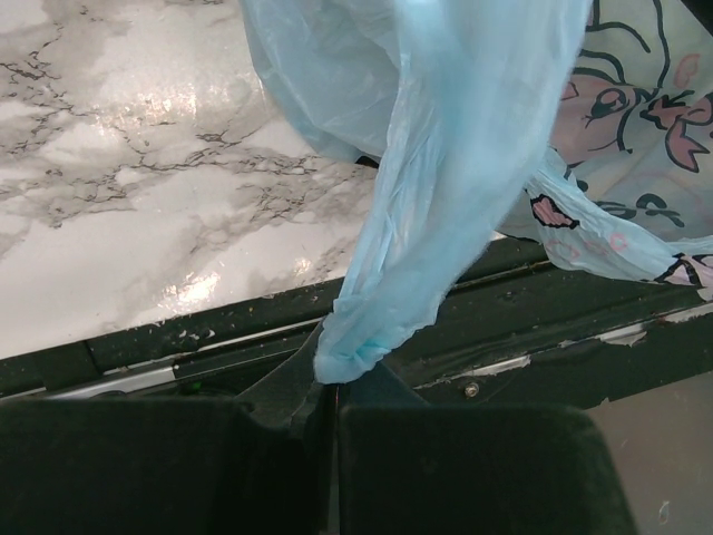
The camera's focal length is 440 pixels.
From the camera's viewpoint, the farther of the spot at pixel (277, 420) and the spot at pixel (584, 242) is the spot at pixel (584, 242).
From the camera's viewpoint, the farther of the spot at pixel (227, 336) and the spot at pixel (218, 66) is the spot at pixel (227, 336).
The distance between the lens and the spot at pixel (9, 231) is 0.25 m.
